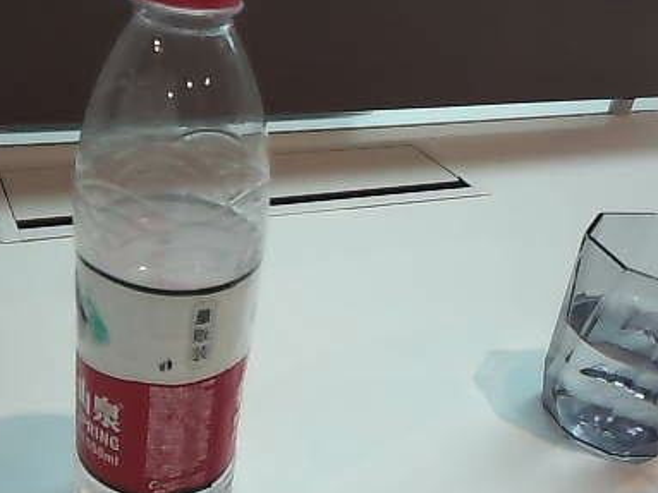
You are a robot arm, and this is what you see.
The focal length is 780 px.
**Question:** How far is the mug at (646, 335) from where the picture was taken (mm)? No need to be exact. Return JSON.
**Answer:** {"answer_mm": 366}

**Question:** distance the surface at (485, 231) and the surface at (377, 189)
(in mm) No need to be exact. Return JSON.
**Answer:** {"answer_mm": 95}

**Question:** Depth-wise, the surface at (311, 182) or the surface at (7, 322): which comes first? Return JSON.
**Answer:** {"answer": "surface at (7, 322)"}

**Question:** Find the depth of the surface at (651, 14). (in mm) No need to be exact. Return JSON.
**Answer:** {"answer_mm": 857}

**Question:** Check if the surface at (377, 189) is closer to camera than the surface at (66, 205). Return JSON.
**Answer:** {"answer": false}

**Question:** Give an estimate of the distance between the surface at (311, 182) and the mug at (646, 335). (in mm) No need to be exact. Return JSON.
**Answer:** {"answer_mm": 331}

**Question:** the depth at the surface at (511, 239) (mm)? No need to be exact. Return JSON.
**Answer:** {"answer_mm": 605}

